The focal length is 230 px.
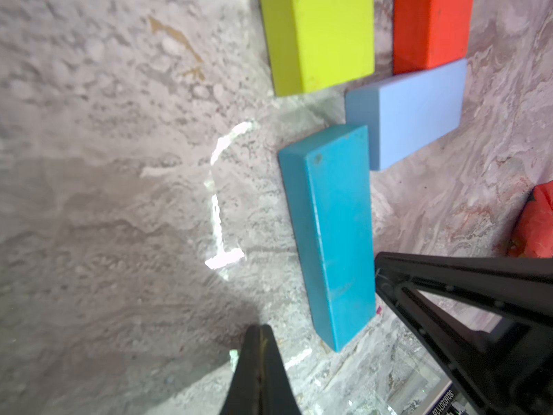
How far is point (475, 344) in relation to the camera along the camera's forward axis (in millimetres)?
124

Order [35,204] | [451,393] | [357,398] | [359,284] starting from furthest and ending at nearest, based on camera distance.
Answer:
1. [451,393]
2. [357,398]
3. [359,284]
4. [35,204]

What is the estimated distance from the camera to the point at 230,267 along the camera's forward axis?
0.082 metres

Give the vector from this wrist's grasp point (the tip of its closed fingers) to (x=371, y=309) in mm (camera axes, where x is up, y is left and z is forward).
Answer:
(3, -52, 20)

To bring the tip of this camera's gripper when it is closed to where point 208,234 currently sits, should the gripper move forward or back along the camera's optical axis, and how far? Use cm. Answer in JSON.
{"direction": "back", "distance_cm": 2.2}

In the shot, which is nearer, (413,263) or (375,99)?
(375,99)

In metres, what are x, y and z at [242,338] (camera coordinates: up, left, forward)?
(-0.050, 0.014, 0.094)

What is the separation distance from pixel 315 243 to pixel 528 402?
0.104 meters

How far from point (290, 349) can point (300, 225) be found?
0.064 m

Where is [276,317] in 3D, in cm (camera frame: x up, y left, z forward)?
(-4.5, 0.0, 10.2)

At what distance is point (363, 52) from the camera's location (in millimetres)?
71

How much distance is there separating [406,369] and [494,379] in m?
0.127

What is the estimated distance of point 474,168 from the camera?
183 mm

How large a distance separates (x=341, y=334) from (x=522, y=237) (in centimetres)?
28.4

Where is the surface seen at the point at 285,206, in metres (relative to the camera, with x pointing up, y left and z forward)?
(0.001, -0.003, 0.089)

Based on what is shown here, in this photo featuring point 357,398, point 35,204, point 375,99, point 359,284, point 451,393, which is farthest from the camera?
point 451,393

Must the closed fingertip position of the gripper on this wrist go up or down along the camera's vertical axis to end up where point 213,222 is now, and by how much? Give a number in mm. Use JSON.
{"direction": "up", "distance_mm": 45}

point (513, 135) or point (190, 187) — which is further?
point (513, 135)

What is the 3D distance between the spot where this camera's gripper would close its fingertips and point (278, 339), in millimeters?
15

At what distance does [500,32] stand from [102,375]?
0.252 metres

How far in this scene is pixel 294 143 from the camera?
0.269ft

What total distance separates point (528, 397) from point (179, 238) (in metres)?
0.146

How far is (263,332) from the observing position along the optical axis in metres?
0.088

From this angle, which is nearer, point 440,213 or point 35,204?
point 35,204

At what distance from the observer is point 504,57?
163 mm

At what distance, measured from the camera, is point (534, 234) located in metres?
0.254

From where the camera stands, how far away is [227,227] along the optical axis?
0.077 m
